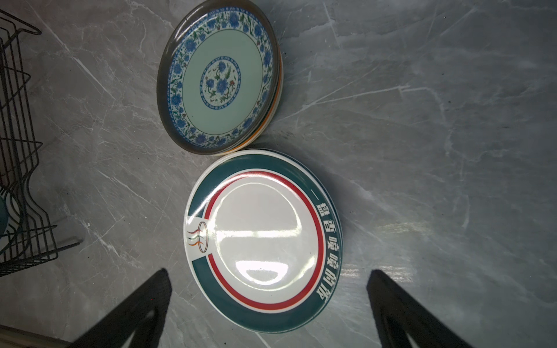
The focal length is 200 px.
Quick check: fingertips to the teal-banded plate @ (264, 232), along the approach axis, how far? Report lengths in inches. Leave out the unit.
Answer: 3.6
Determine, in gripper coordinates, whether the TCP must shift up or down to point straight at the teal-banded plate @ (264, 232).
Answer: down
